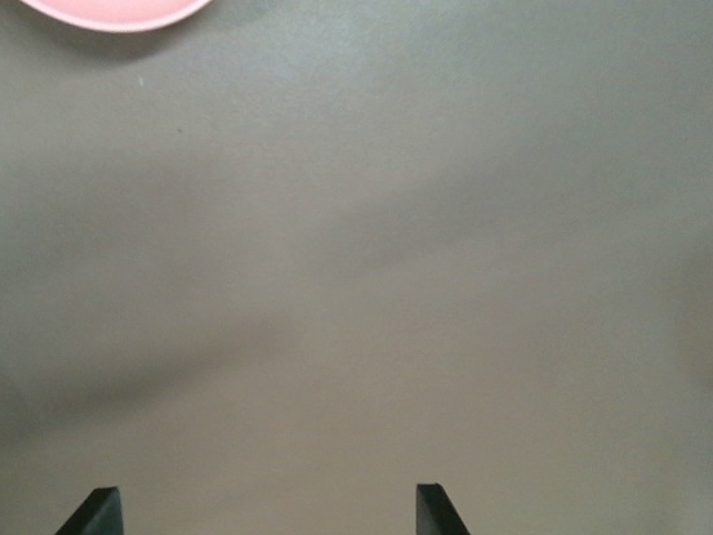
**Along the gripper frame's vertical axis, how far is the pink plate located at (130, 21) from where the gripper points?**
up: 19 cm

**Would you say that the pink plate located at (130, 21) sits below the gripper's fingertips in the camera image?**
no

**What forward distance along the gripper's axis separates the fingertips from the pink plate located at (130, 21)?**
9 cm

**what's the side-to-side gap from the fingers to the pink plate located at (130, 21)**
left: 7 cm

